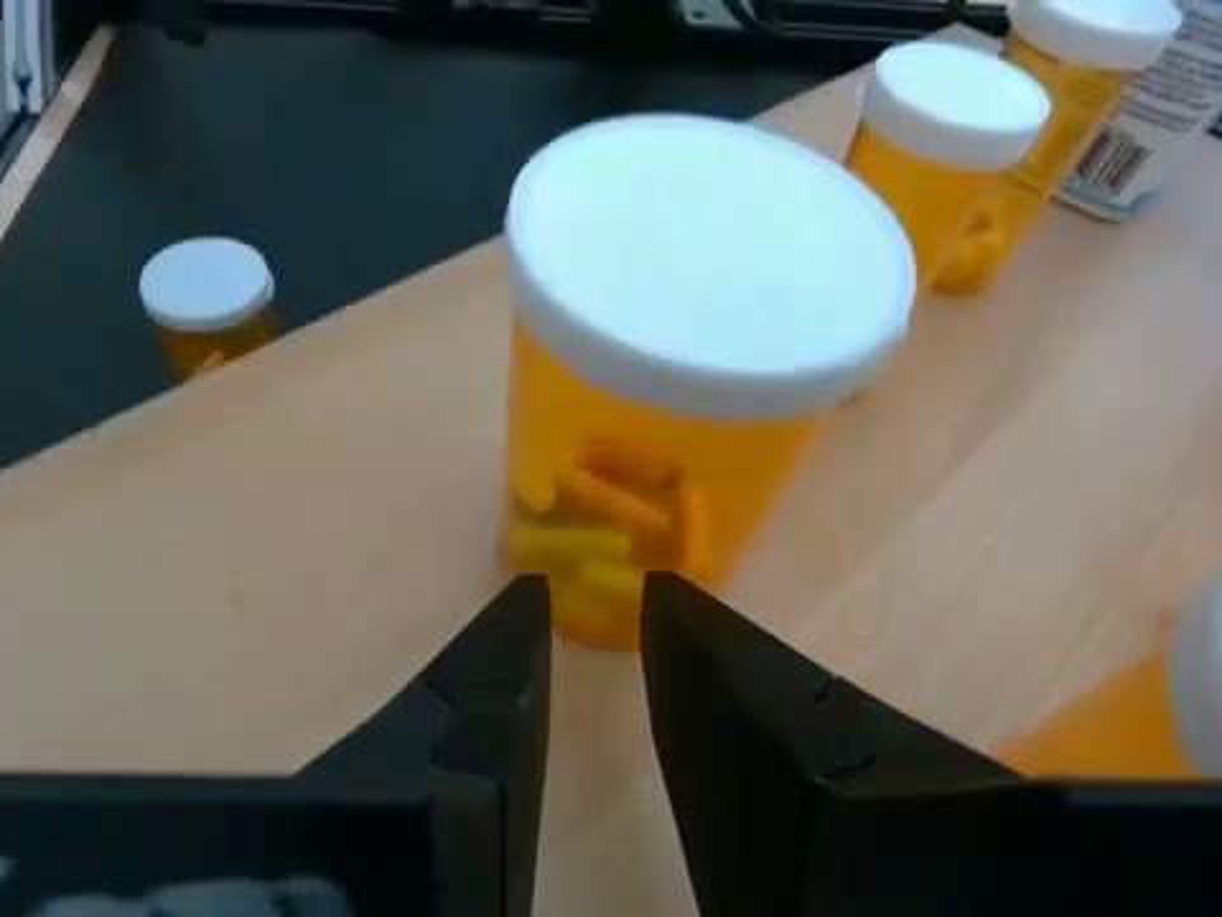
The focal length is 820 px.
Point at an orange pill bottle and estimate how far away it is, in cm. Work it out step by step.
Location: (709, 255)
Opposite edges: (512, 380), (864, 385)
Span in pixels = √((864 - 512)² + (385 - 380)²) = 352 px
True span ≈ 3.8 cm
Distance = focal length · true span / span in pixels = 820 · 3.8 / 352 = 8.9 cm
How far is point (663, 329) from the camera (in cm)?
8.0
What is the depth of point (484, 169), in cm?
46.1
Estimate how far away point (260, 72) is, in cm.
51.2
